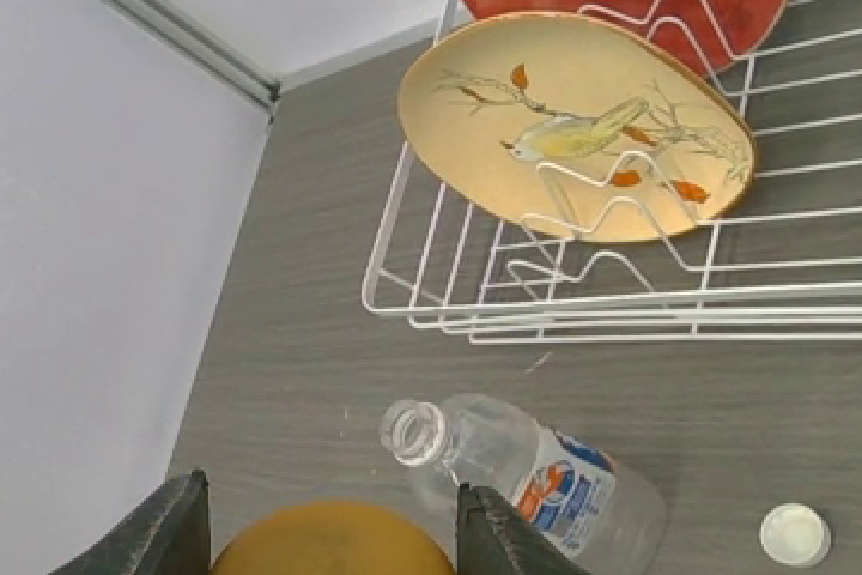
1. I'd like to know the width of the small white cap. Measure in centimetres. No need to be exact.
3
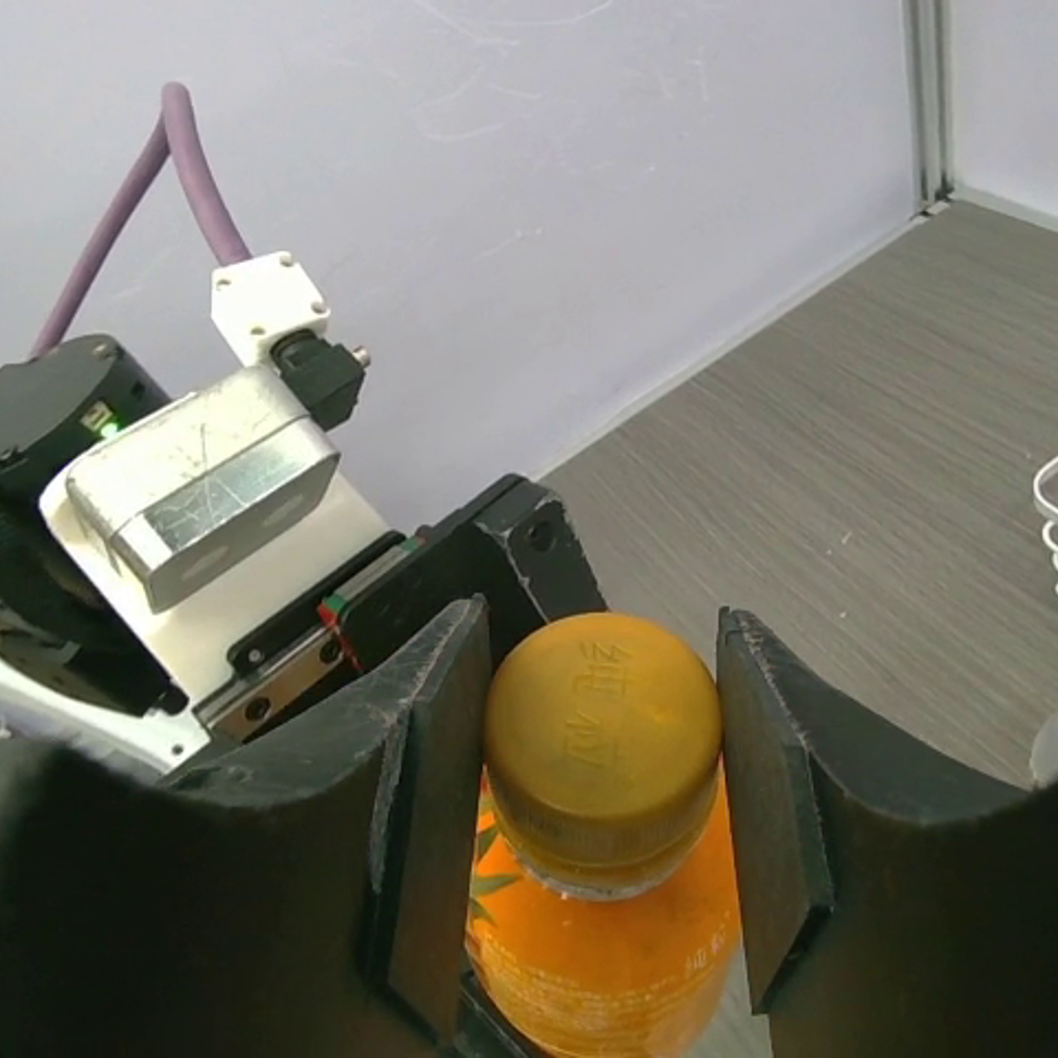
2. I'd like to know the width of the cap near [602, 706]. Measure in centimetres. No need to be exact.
3
